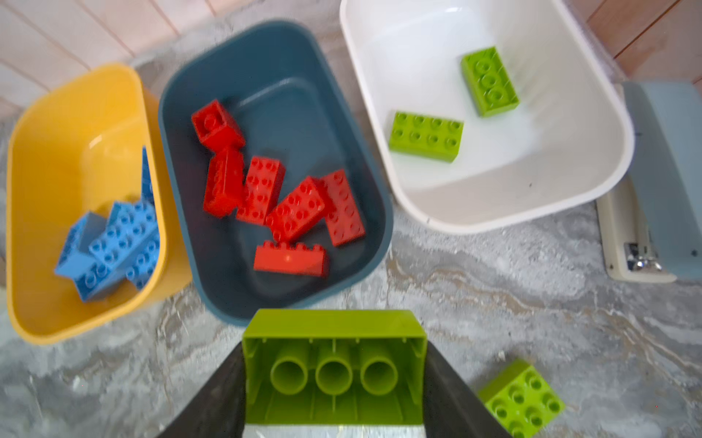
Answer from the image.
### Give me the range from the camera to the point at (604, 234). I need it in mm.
206mm

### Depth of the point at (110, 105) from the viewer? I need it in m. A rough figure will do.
0.29m

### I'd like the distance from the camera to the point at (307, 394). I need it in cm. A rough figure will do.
9cm

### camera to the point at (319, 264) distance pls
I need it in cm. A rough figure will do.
21cm

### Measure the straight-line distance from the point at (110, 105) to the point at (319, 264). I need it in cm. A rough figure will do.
31cm

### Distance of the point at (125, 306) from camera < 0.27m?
yes

